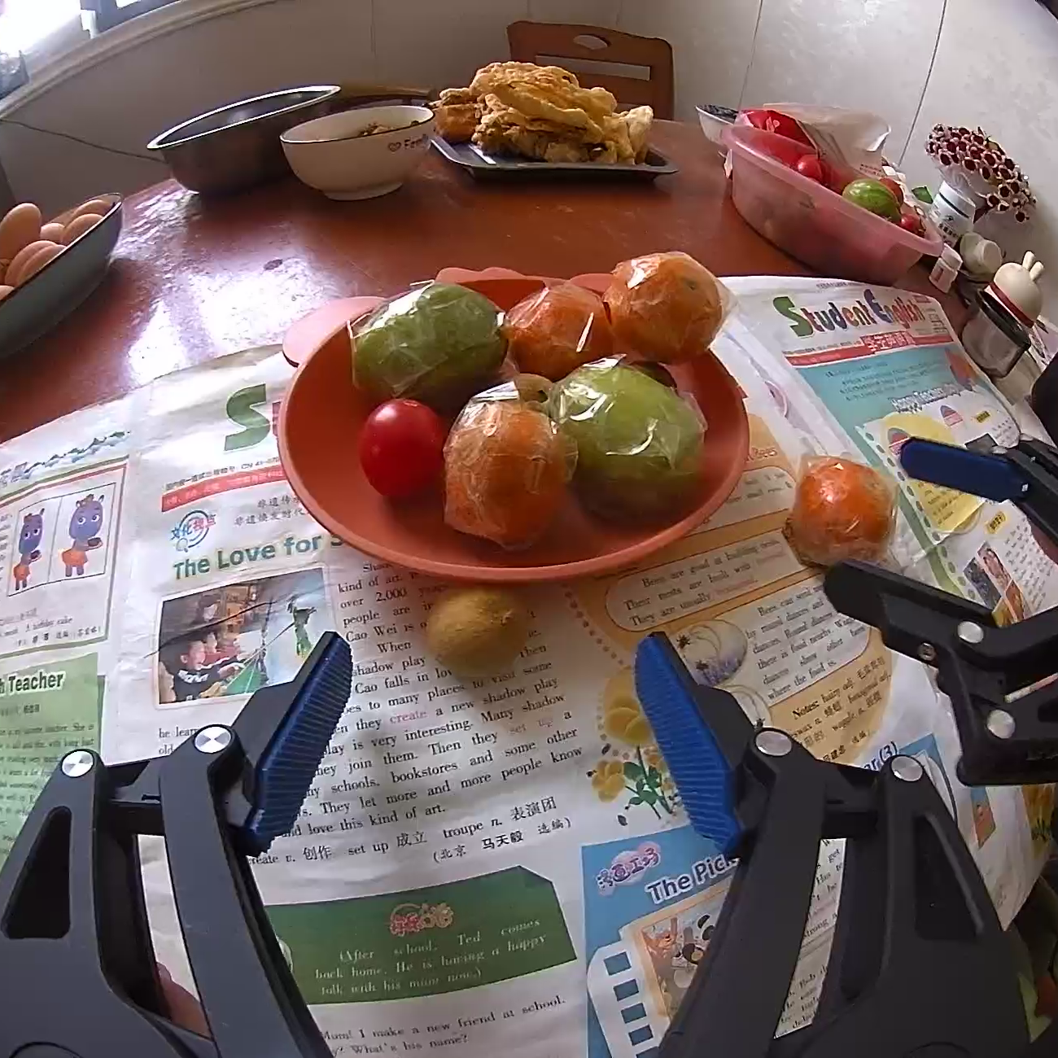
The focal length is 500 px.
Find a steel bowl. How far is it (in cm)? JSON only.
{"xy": [226, 148], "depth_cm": 28.0}
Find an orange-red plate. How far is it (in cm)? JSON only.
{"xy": [321, 417], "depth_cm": 15.8}
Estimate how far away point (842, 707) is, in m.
0.127
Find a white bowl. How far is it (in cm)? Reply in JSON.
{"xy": [343, 163], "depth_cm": 26.2}
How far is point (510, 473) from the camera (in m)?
0.128
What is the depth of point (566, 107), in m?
0.313
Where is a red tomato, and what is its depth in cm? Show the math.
Pixel: (402, 435)
Edge pixels: (395, 496), (407, 399)
Size in pixels = sqrt((407 - 395)**2 + (496 - 399)**2) = 98 px
Real size ~ 2.9 cm
Depth = focal length * real size / size in pixels = 500 * 2.9 / 98 = 14.8 cm
